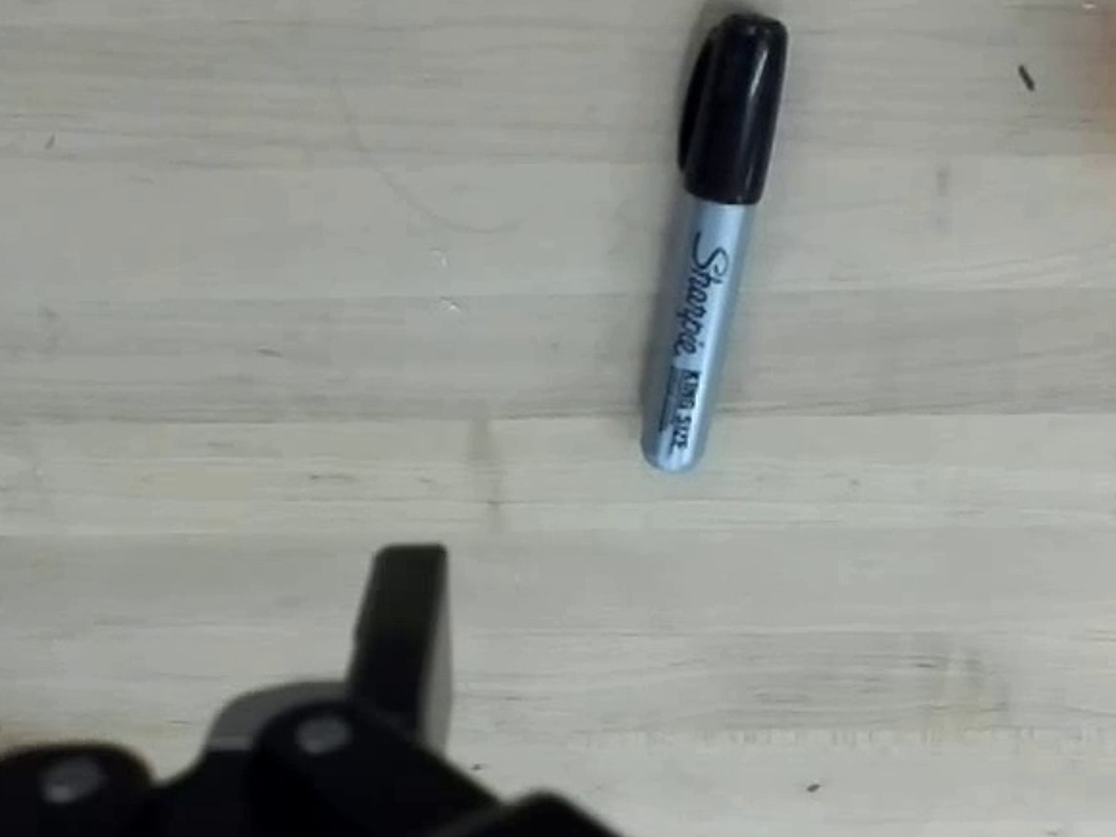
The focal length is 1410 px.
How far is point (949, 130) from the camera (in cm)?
41.2
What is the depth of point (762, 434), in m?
0.46
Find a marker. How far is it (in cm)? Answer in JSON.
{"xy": [737, 78], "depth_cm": 38.5}
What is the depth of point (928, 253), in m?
0.43
